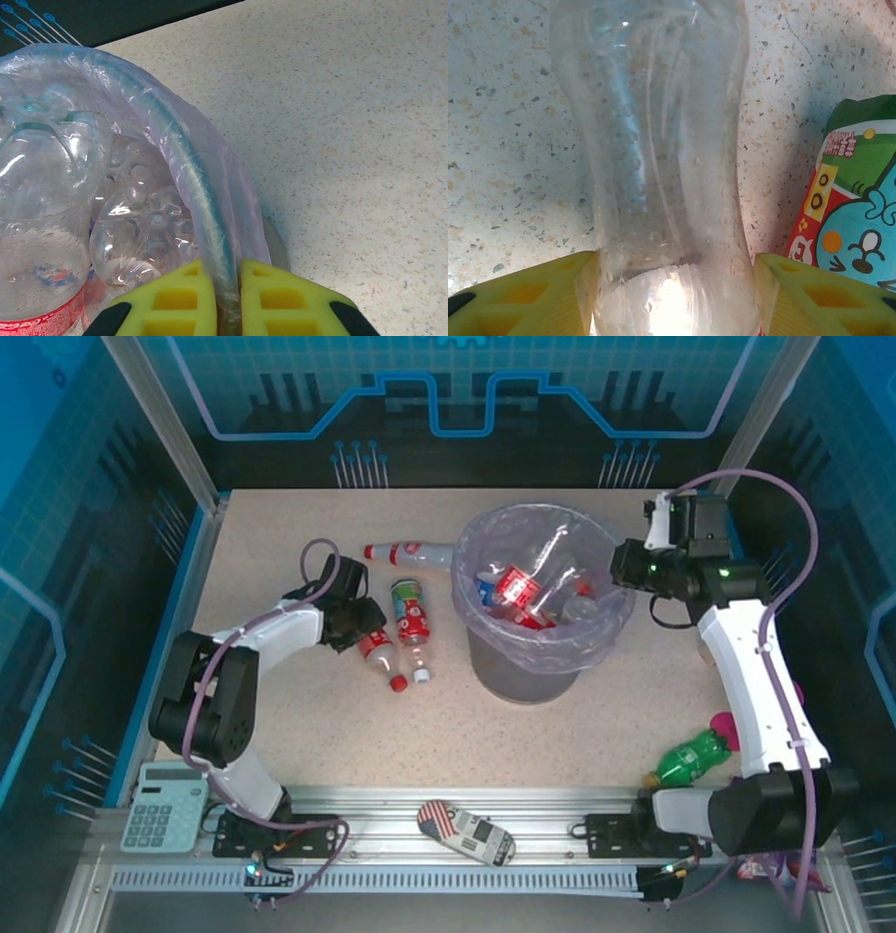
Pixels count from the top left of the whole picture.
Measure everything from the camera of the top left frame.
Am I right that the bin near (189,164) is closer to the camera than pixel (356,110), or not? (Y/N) Y
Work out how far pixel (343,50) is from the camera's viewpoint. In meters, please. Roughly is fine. Around 0.38 m
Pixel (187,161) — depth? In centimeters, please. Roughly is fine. Around 9 cm
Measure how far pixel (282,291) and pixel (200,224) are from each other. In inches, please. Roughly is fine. Around 1 in
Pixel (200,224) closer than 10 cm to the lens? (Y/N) Y
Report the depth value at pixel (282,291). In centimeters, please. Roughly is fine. Around 7 cm
